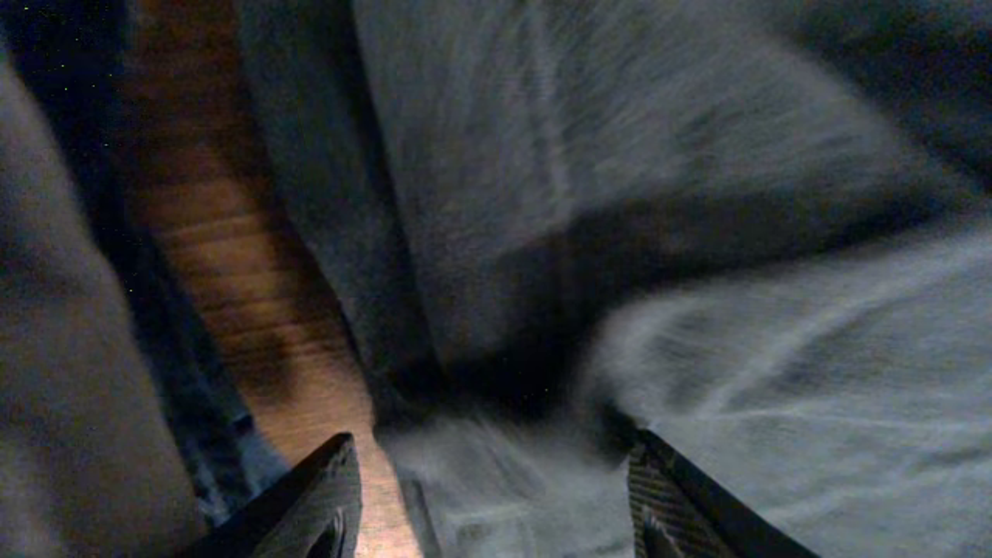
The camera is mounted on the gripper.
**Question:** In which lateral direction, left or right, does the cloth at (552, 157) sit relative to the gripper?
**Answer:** Right

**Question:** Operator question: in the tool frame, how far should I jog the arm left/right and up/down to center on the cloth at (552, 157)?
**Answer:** 0.010 m right / 0.053 m up

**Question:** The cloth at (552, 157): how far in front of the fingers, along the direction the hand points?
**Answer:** 0.017 m

